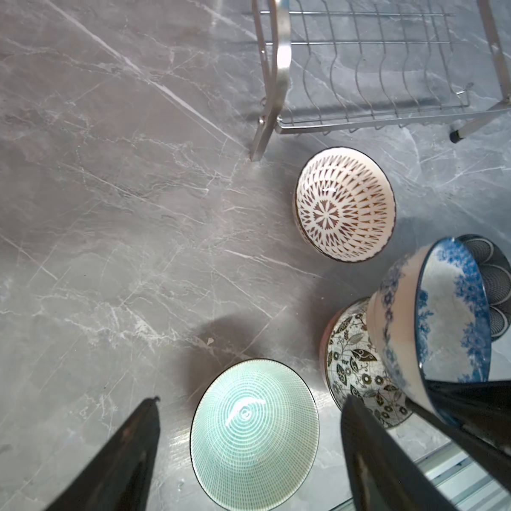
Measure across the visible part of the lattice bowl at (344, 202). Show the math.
Real span ≈ 10.9 cm
Edges: (294, 204), (395, 204)
Apparent span = 395 - 294 = 101 px
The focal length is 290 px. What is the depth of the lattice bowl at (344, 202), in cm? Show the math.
Depth = focal length × real span / apparent span = 290 × 10.9 / 101 = 31.3 cm
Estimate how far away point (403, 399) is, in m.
0.29
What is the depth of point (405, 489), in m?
0.06
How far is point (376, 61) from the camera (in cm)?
40.2
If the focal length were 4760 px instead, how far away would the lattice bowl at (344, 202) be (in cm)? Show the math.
Depth = focal length × real span / apparent span = 4760 × 10.9 / 101 = 513.7 cm
